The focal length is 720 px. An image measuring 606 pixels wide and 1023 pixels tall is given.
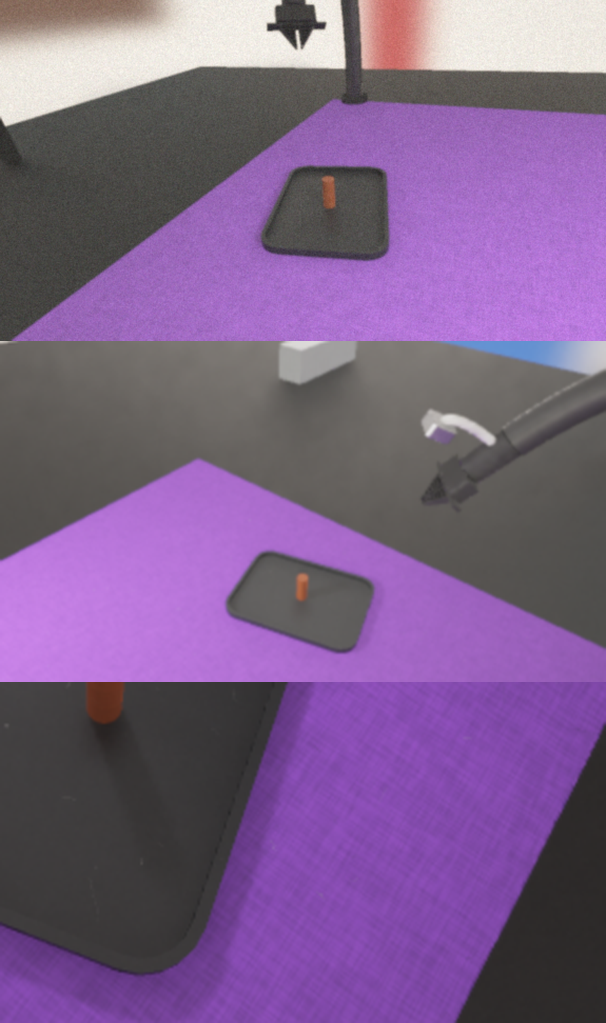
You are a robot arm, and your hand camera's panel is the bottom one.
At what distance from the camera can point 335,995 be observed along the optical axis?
1.281ft

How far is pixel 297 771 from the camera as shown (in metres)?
0.418

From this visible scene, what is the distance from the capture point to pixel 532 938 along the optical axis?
1.261m

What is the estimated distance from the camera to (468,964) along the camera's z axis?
41.6 cm

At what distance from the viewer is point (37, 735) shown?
0.375 m

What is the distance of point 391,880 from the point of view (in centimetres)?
41.6

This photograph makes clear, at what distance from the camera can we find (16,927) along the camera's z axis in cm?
33.8

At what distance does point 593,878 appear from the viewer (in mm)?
1322

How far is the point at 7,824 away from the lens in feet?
1.177
